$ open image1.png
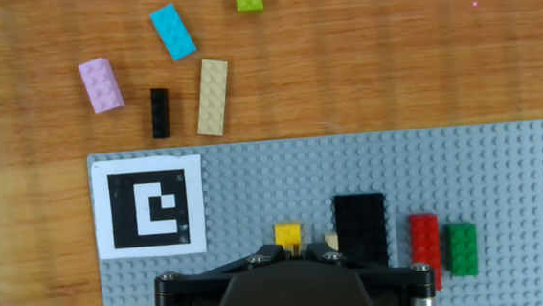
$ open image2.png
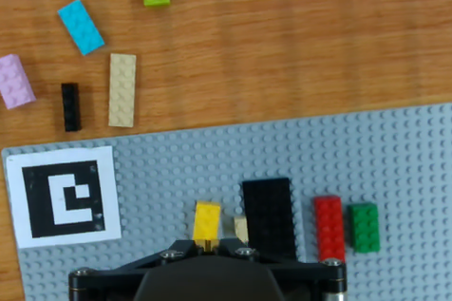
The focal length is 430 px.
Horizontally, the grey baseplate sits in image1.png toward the right.
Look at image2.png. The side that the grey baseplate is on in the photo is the right.
